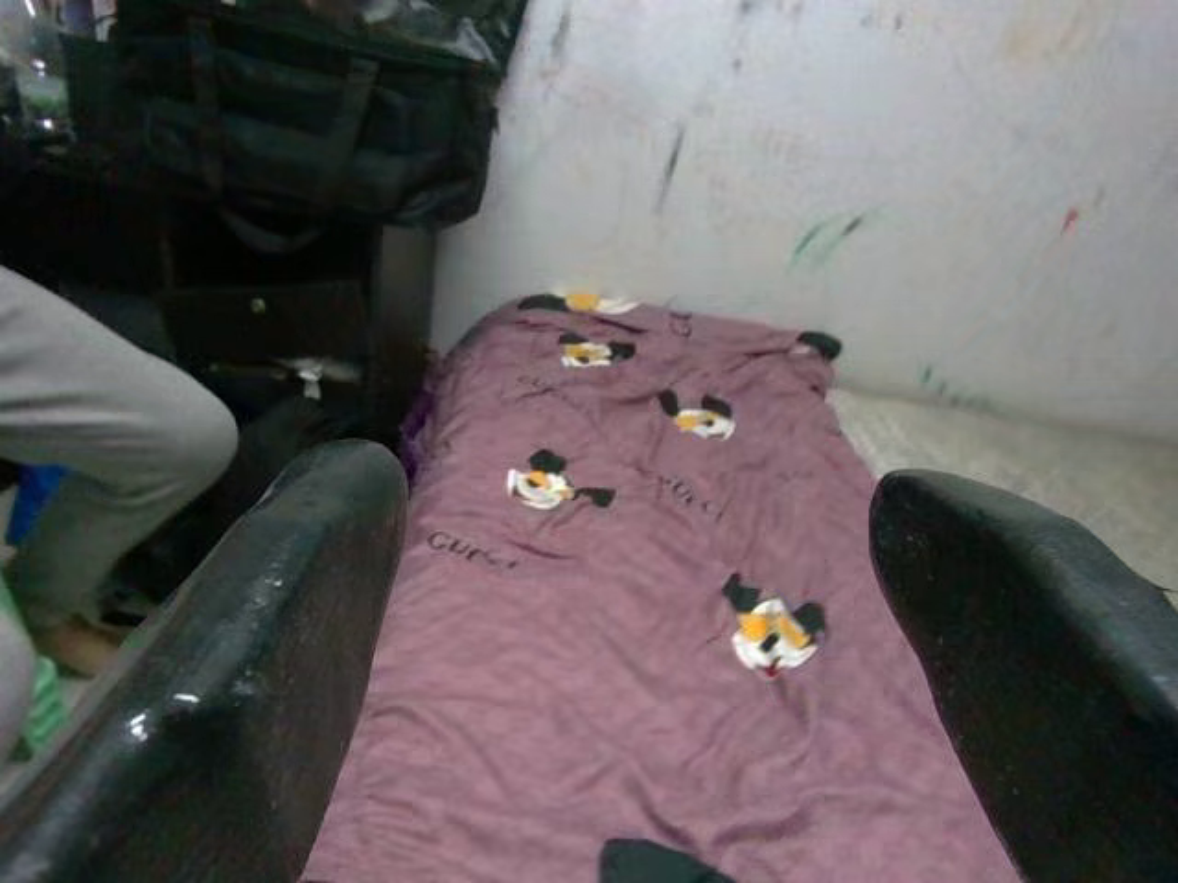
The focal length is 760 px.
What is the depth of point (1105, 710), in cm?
6.0
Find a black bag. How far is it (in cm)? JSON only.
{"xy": [313, 109], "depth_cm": 91.3}
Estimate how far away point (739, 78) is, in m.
1.246
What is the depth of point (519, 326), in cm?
127.2
